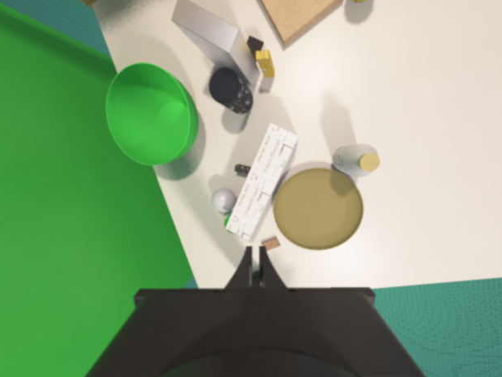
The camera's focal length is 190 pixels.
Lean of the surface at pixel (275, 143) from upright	90 deg
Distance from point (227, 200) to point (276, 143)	20.1 cm
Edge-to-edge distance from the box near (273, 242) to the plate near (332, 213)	2.8 cm
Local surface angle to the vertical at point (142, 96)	32 deg
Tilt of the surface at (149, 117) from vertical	44 deg
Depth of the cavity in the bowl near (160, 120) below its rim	10.6 cm
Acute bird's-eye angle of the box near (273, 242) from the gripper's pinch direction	28 deg
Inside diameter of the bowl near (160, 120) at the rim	21.4 cm
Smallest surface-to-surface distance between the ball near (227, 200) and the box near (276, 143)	1.6 cm
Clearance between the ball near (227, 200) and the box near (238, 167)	5.2 cm
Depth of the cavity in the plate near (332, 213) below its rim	1.8 cm
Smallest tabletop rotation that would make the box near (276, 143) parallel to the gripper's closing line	66 deg
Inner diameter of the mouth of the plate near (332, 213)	22.0 cm
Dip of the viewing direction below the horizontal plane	72 deg
